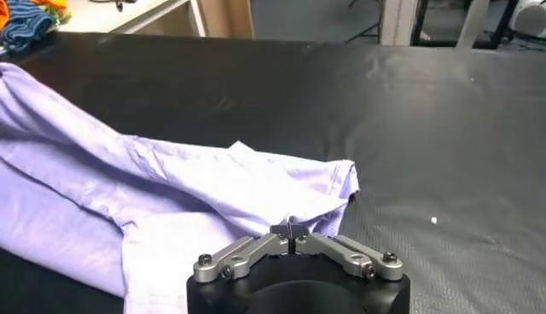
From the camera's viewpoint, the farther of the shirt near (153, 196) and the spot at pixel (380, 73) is the spot at pixel (380, 73).
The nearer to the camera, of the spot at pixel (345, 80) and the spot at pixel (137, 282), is the spot at pixel (137, 282).
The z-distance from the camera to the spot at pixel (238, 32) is 2380 mm.
